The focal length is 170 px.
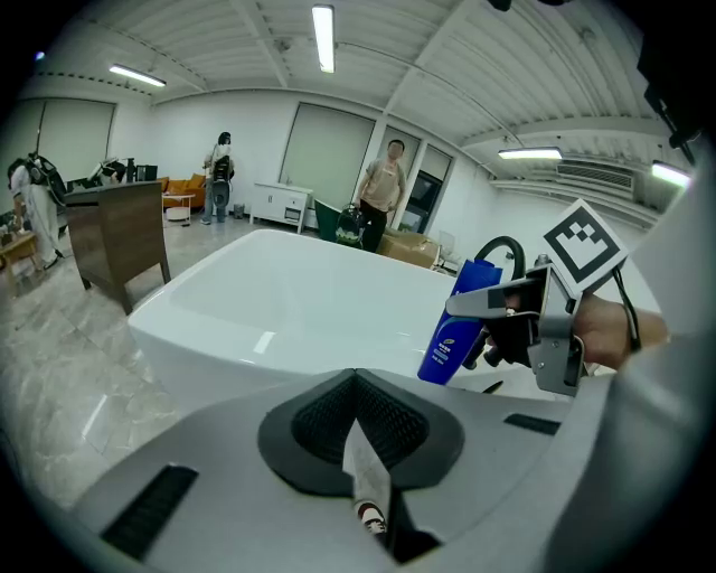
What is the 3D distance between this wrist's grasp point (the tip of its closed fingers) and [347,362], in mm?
167

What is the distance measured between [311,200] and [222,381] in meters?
3.65

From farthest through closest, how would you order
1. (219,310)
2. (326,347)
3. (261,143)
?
1. (261,143)
2. (219,310)
3. (326,347)

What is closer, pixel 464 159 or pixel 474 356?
pixel 474 356

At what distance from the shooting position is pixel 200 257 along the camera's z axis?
139.6 cm

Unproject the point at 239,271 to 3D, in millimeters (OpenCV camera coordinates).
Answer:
(-375, -59, 493)

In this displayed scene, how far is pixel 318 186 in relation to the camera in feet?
10.36

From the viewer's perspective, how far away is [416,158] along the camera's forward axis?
2925 mm

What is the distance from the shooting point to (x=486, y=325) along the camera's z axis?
0.590 feet

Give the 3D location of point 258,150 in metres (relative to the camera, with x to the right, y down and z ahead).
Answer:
(-1.933, -2.819, 2.583)

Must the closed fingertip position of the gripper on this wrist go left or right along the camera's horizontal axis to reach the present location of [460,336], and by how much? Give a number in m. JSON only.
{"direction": "right", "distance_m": 0.125}

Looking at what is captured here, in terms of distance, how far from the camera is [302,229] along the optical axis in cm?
325.5

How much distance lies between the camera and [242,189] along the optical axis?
290.3 centimetres

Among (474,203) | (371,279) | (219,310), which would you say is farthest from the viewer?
(474,203)

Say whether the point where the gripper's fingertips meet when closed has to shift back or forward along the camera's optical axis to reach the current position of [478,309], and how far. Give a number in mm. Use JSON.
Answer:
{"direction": "forward", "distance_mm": 46}

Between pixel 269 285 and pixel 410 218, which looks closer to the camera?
pixel 269 285

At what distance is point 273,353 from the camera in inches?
9.18

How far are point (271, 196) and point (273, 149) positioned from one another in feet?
3.82

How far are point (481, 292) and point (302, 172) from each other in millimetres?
3893

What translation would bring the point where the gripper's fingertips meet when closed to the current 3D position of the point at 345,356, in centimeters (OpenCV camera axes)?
(-2.4, 6.0, 16.3)

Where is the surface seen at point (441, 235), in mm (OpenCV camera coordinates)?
(1873, -1164, 3327)

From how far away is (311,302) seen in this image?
89.5cm

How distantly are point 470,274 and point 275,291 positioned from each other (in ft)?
2.55

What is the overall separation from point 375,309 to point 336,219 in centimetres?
226.9

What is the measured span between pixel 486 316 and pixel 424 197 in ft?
13.86

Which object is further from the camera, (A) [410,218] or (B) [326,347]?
(A) [410,218]

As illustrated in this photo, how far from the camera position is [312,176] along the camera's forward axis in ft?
9.99
